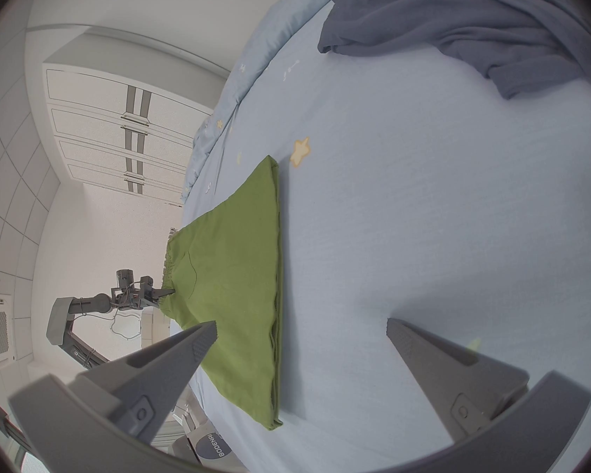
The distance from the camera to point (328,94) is 0.17 metres.
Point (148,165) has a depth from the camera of 1.40 metres.
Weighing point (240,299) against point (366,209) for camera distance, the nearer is point (366,209).
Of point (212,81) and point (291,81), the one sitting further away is point (212,81).
